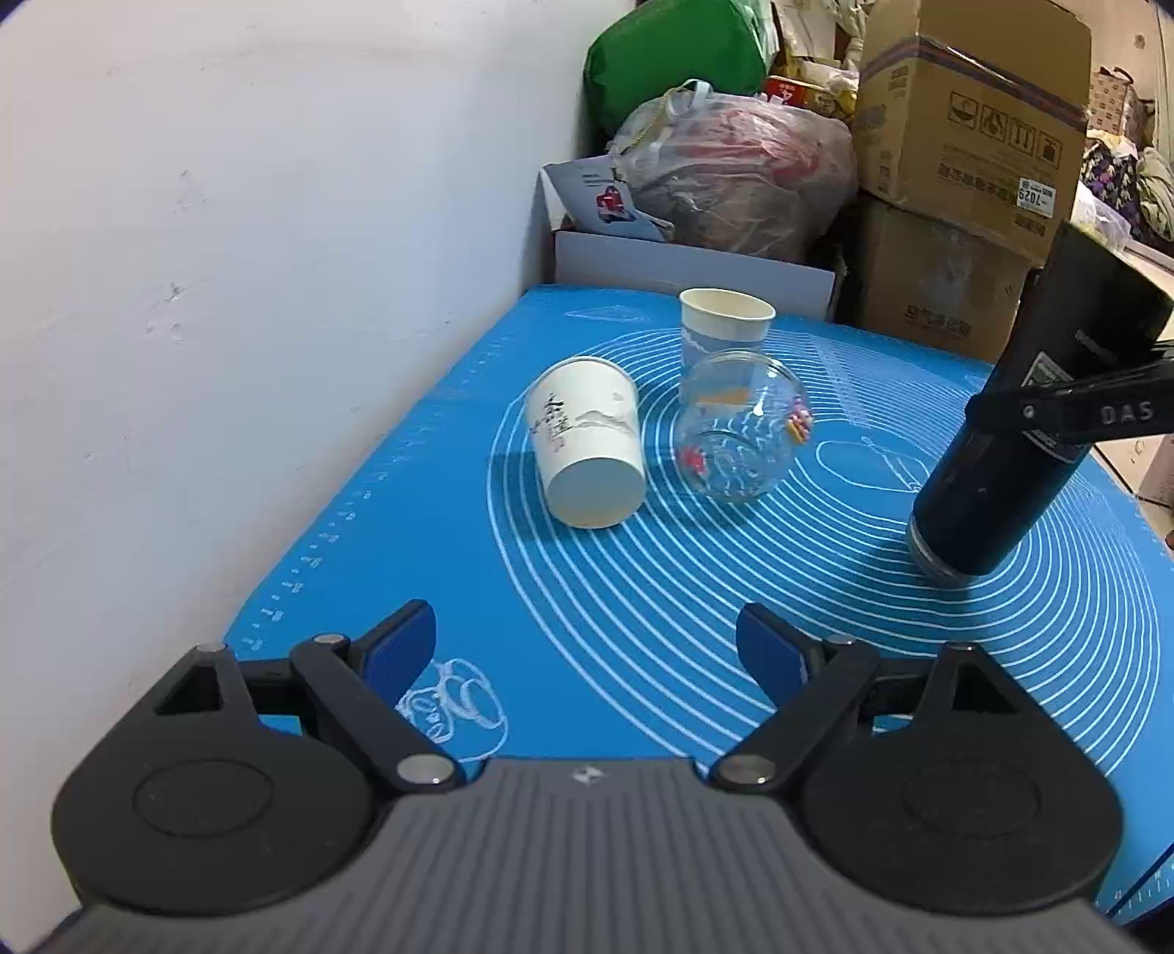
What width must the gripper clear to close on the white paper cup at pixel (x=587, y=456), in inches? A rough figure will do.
2 in.

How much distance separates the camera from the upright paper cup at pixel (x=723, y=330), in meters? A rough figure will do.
0.36 m.

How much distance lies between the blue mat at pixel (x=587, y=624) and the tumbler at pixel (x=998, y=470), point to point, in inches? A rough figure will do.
9 in.

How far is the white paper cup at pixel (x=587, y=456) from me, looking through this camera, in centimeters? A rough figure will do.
27 cm.

